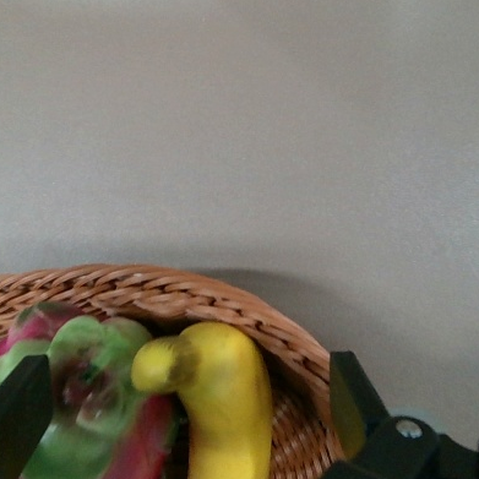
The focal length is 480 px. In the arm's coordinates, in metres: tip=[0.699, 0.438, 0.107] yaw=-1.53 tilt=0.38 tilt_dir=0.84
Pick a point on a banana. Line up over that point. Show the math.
Banana: pixel (212, 365)
Where the gripper would land: (191, 363)
Offset right in the image ~ 0.001 m
Offset up in the image ~ -0.005 m
Image right, in the arm's axes = (cos(yaw), sin(yaw)) = (cos(-1.53), sin(-1.53)) = (0.041, -0.999)
Image up, in the arm's axes = (-sin(yaw), cos(yaw)) = (0.999, 0.041)
Move = offset right * image right + offset up * image up = 0.001 * (0.041, -0.999) + (-0.005) * (0.999, 0.041) = (-0.005, -0.001) m
Target = tip + move = (0.699, 0.438) + (-0.005, -0.001) = (0.694, 0.437) m
Distance to move = sqrt((-0.005)**2 + (-0.001)**2) = 0.005 m
Lined up to begin with (within 0.02 m)? 0.005 < 0.02, so yes
